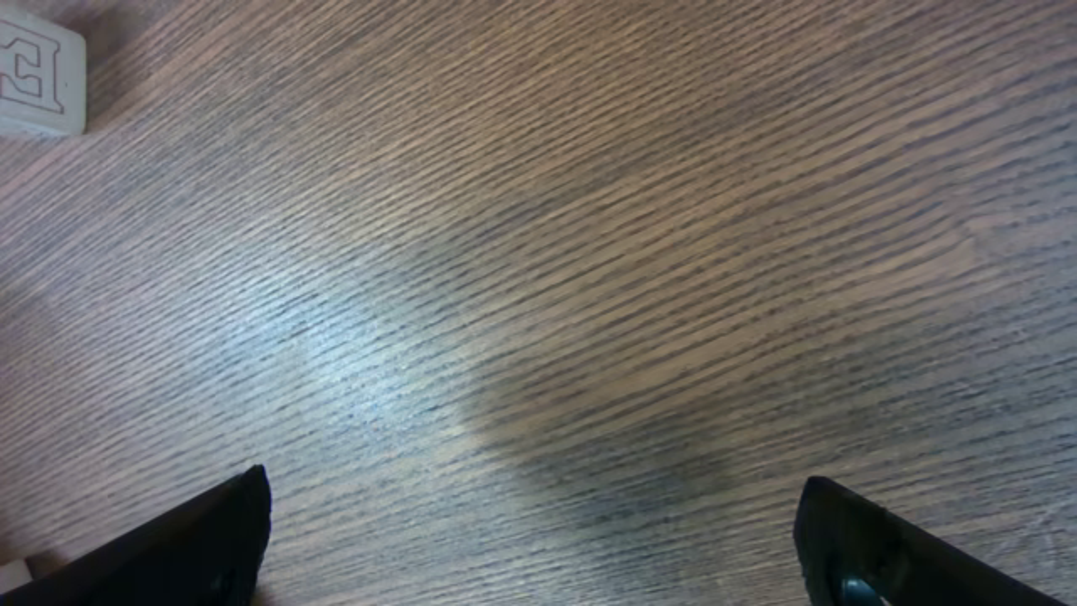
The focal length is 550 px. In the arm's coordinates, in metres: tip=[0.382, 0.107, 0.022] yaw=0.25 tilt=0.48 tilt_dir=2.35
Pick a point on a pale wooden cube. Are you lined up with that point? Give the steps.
Pale wooden cube: pixel (42, 49)
Where the gripper would land: (570, 448)
Error right in the picture ~ -0.153 m
Error up in the picture ~ 0.106 m
Picture right, in the arm's axes = (cos(yaw), sin(yaw)) = (cos(0.25), sin(0.25)) = (0.969, 0.247)
Picture up, in the arm's axes = (-sin(yaw), cos(yaw)) = (-0.247, 0.969)
Move = error right * picture right + error up * picture up = -0.153 * (0.969, 0.247) + 0.106 * (-0.247, 0.969) = (-0.174, 0.065) m
New position = tip + move = (0.382, 0.107) + (-0.174, 0.065) = (0.208, 0.172) m
Length of the move = sqrt((-0.174)**2 + 0.065**2) = 0.186 m
Lined up (within 0.02 m)? 0.186 >= 0.02, so no
